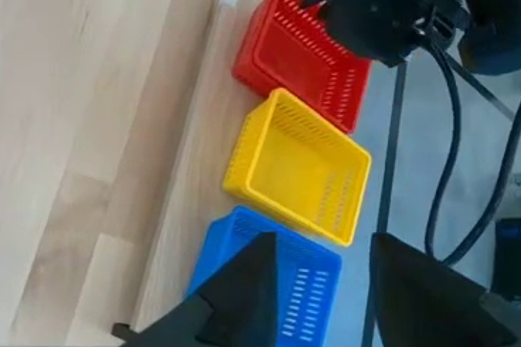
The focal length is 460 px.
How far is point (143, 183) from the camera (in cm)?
47.0
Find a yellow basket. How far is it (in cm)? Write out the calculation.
Location: (298, 169)
Endpoints: (241, 134), (363, 195)
Apparent size = √((363 − 241)² + (195 − 134)²) = 136 px
Physical size ≈ 15.6 cm
Distance = focal length × physical size / apparent size = 460 × 15.6 / 136 = 52.8 cm
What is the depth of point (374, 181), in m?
2.102
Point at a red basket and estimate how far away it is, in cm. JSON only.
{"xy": [292, 58], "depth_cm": 54.6}
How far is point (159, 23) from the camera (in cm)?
49.7
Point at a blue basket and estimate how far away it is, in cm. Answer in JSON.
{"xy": [307, 261], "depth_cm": 50.6}
